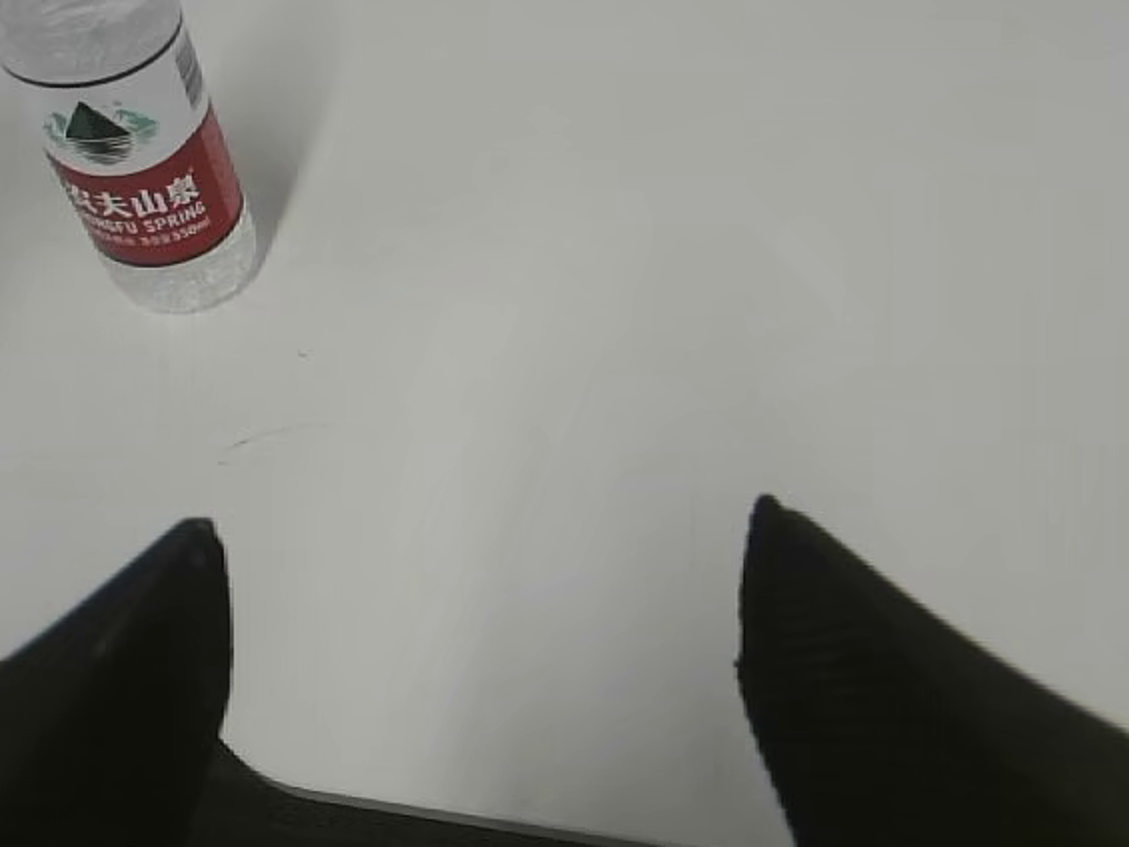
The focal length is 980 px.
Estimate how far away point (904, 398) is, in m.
0.39
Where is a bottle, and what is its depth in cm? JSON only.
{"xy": [78, 16], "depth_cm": 31.0}
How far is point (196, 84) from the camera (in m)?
0.36
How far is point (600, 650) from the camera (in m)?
0.34
